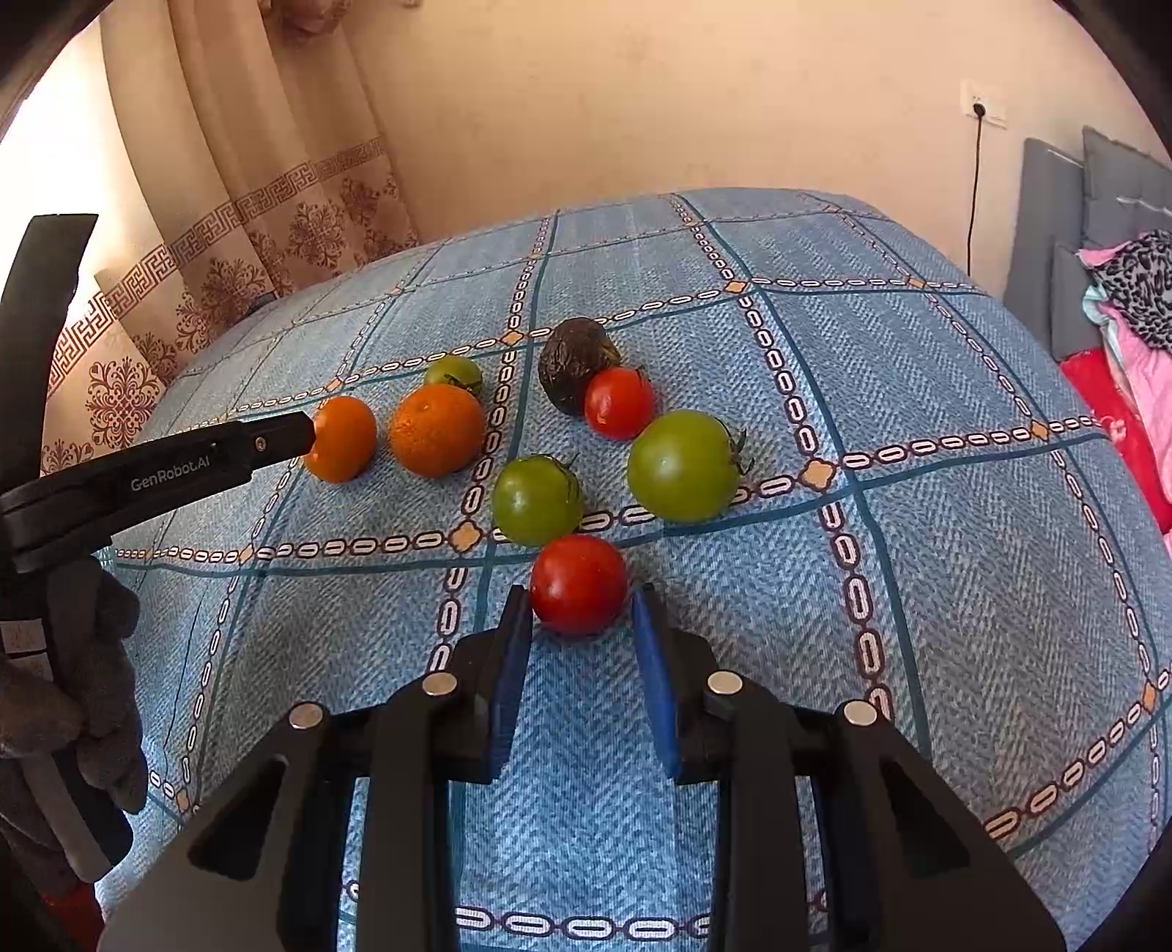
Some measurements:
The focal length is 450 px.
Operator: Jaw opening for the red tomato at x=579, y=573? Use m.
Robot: 0.026 meters
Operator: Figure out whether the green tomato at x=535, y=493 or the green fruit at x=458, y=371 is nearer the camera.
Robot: the green tomato
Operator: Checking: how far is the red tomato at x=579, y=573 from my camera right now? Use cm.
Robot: 11.6 centimeters
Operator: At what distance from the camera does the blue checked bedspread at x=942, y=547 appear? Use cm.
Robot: 10.7 centimeters
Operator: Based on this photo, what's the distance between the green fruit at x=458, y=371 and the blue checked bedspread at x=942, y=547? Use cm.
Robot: 20.4 centimeters
